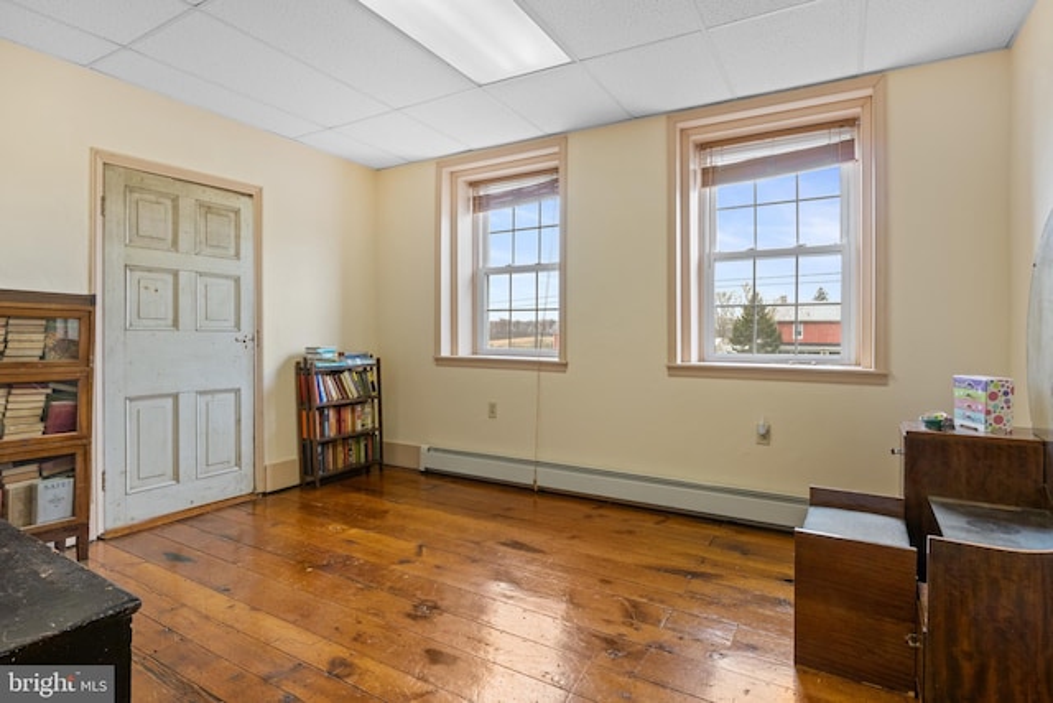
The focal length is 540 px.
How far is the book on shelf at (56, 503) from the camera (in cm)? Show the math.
Opposite edges: (54, 477), (54, 523)
True size ≈ 21.6 cm
Apparent size = 523 - 477 = 46 px
Depth = focal length × true size / apparent size = 540 × 21.6 / 46 = 253.6 cm
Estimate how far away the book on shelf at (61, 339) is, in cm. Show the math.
Opposite edges: (61, 318), (61, 360)
True size ≈ 20.1 cm
Apparent size = 360 - 318 = 42 px
Depth = focal length × true size / apparent size = 540 × 20.1 / 42 = 258.4 cm
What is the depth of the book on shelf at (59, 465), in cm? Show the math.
Opposite edges: (38, 469), (75, 464)
True size ≈ 17.7 cm
Apparent size = √((75 - 38)² + (469 - 464)²) = 37 px
Depth = focal length × true size / apparent size = 540 × 17.7 / 37 = 258.3 cm
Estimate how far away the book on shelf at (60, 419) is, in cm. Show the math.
Opposite edges: (60, 400), (60, 433)
True size ≈ 15.6 cm
Apparent size = 433 - 400 = 33 px
Depth = focal length × true size / apparent size = 540 × 15.6 / 33 = 255.3 cm
